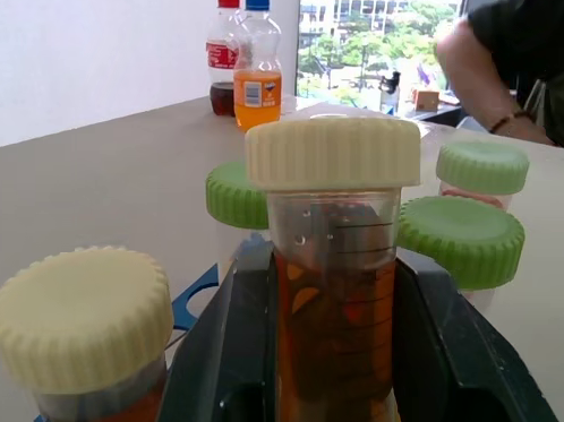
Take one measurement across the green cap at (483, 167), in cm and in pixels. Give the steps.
Actual size ≈ 4.0 cm
Edges: (437, 163), (526, 171)
Apparent size = √((526 − 437)² + (171 − 163)²) = 89 px
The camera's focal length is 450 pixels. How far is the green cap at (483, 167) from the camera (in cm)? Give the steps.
Distance = focal length × actual size ÷ apparent size = 450 × 4.0 ÷ 89 = 20.2 cm
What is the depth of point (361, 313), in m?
0.079
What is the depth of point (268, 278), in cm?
7.5
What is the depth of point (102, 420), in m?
0.097
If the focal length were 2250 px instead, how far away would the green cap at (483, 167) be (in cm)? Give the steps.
Distance = focal length × actual size ÷ apparent size = 2250 × 4.0 ÷ 89 = 101.1 cm
